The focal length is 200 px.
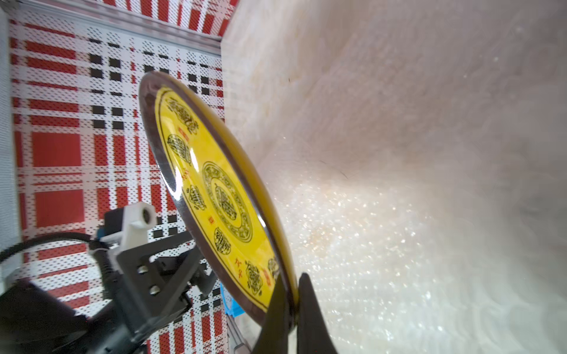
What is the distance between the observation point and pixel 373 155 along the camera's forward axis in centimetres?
17.1

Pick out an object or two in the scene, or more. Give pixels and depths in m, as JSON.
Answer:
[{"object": "bubble wrap", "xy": [383, 245], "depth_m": 0.166}, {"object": "plate", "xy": [214, 190], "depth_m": 0.151}]

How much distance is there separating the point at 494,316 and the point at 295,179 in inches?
7.88

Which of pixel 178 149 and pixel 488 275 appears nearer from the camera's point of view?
pixel 488 275

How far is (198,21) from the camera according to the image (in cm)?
51.1

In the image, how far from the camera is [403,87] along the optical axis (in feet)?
0.488

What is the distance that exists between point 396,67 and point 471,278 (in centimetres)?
14.1

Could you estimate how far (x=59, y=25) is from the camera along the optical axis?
42.6cm

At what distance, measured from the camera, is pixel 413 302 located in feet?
0.485

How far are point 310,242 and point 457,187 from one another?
0.528ft

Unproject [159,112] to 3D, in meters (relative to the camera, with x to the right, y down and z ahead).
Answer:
(-0.087, -0.040, 0.138)

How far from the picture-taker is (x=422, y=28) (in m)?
0.137

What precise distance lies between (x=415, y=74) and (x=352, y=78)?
5.6cm

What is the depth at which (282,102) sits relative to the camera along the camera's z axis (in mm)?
290

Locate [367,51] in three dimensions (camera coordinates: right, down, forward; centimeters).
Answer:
(7.2, -10.0, 17.3)

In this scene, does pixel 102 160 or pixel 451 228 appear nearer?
pixel 451 228

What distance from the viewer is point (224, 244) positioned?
16.3 centimetres

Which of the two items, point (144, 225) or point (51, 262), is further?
point (51, 262)
